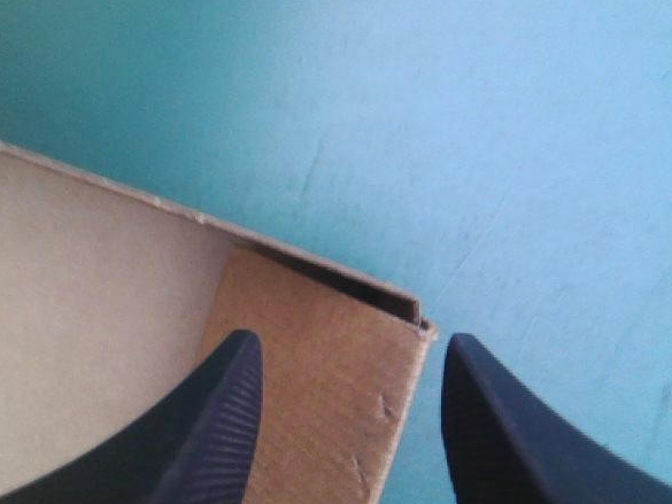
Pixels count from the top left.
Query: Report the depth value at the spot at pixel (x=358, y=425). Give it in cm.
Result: The camera is 17.6 cm from the spot at pixel (x=358, y=425).
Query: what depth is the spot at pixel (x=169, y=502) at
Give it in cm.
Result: About 6.5 cm from the camera.
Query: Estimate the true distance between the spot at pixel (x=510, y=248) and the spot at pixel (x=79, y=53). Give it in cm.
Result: They're about 22.3 cm apart.
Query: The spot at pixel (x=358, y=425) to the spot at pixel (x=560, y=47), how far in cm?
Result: 20.2 cm or so.
